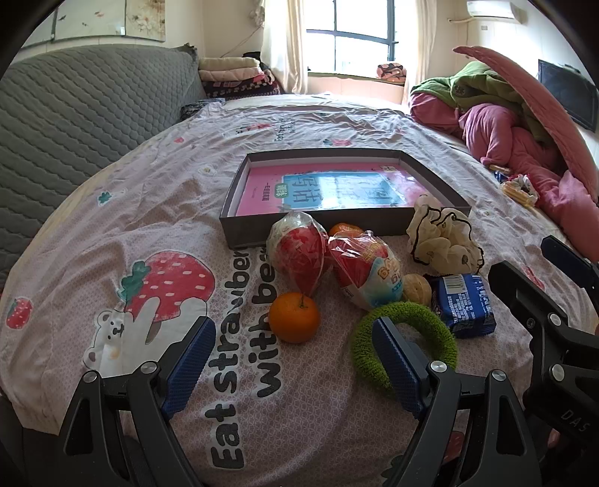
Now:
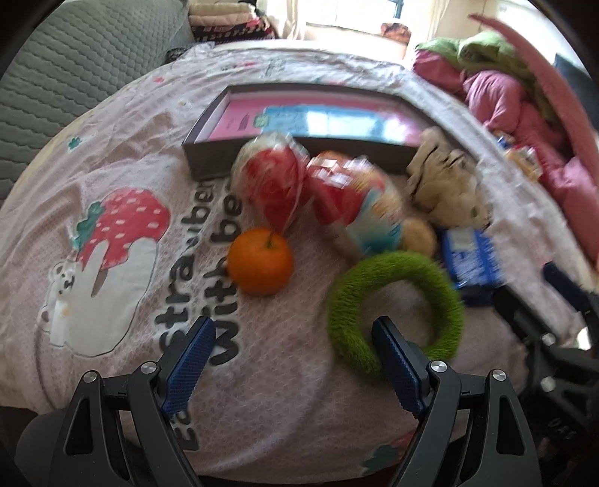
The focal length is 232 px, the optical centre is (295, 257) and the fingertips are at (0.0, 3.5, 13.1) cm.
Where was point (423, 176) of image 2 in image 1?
[419, 237]
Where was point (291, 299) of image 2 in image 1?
[319, 344]
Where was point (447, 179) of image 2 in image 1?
[440, 235]
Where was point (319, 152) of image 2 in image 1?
[334, 225]
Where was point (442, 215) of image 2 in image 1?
[437, 266]
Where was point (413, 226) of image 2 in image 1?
[412, 280]
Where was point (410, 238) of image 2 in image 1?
[409, 290]
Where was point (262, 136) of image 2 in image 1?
[289, 215]
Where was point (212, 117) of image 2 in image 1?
[238, 188]
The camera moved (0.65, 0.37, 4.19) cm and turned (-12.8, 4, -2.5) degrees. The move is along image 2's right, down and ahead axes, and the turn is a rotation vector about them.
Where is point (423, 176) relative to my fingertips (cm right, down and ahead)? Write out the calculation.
Same point in image 1: (419, 237)
Lens distortion: too large to triangulate
Depth by eye: about 14.1 cm
Right of the camera: about 9.2 cm
Down from the camera: about -5.8 cm
Offset = (right, down, depth) - fingertips = (9.2, -5.8, 14.1) - (0.0, 3.5, 13.1) = (9.2, -9.3, 1.0) cm
Between the fingers? no
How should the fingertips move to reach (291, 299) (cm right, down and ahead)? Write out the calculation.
Same point in image 1: (319, 344)
Lens distortion: too large to triangulate
Depth by eye: about 13.0 cm
Right of the camera = (x - centre x) * depth / focal length = (291 - 295) * 13.0 / 232 = -0.2 cm
Down from the camera = (y - centre y) * depth / focal length = (299 - 257) * 13.0 / 232 = 2.4 cm
Offset = (right, down, depth) - fingertips = (-0.2, 2.4, 13.0) - (0.0, 3.5, 13.1) = (-0.2, -1.1, -0.1) cm
Between the fingers? maybe
